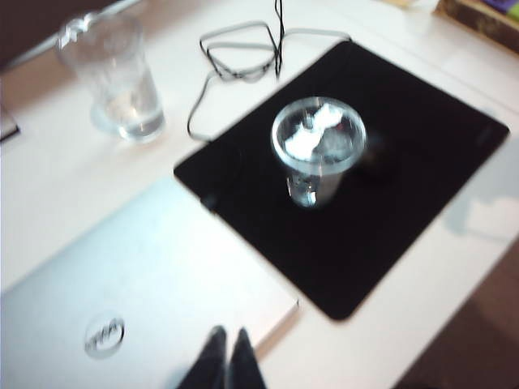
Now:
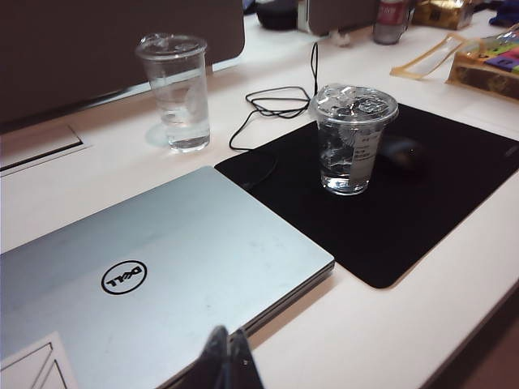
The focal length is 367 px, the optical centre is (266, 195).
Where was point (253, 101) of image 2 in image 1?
[209, 51]
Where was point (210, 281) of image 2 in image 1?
[183, 340]
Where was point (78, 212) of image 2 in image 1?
[38, 241]
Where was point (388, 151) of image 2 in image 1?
hidden
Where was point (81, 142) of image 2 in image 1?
[17, 128]
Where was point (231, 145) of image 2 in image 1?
[189, 129]
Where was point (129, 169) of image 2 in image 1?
[81, 172]
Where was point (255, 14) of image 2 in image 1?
out of view
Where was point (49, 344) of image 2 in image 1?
out of view
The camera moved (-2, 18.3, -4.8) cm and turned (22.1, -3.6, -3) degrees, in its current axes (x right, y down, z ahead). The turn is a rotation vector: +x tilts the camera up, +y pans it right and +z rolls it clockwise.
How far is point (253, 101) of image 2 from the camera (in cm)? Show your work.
Match in image 1: (209, 51)
Lens distortion: small
Without the rotation = (209, 51) rotated by (-22.1, 3.6, 3) degrees = (239, 198)
Shift in y = 198 - 101 = 97 px
Pixels from centre = 198 - 195 = 3 px
Depth = (focal length * move down - pixels from centre * move ahead) / shift = (367 * 18.3 - 3 * (-4.8)) / 97 = (6716.1 - (-14.4)) / 97 = 6730.5 / 97 = 69.4 cm
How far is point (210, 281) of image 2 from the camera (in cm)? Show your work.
Match in image 1: (183, 340)
Lens distortion: small
Without the rotation = (183, 340) rotated by (-22.1, 3.6, 3) degrees = (174, 535)
Shift in y = 535 - 281 = 254 px
Pixels from centre = 535 - 195 = 340 px
Depth = (focal length * move down - pixels from centre * move ahead) / shift = (367 * 18.3 - 340 * (-4.8)) / 254 = (6716.1 - (-1632)) / 254 = 8348.1 / 254 = 32.9 cm
